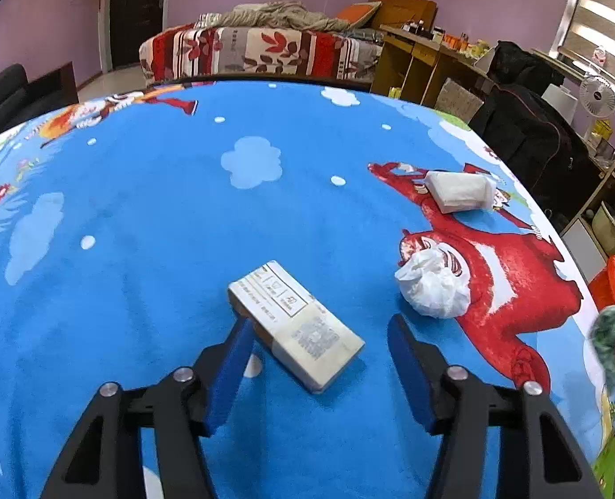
Is the white box @ (294, 325) or pixel (360, 74) the nearer one?
Answer:
white box @ (294, 325)
For this image, is the crumpled white tissue @ (434, 288) less than 3.7 inches away from the camera?
Answer:
nope
Tell me the distance between the white box @ (294, 325) and the tissue pack @ (458, 190). I need it in inches. Digits only.
Answer:
7.4
If I drew a straight line from the crumpled white tissue @ (434, 288) to pixel (385, 419), how long would it be (inches)? Digits only.
Answer:
2.9
what is distance of the tissue pack @ (458, 190) to the camera
I need it in inches. Digits only.
Answer:
8.4
Depth reading at pixel (472, 214) (inches)? Digits only.
Answer:
9.1
Give the depth of pixel (541, 248) relative to the camera. I need it in inches. Digits only.
Answer:
8.7
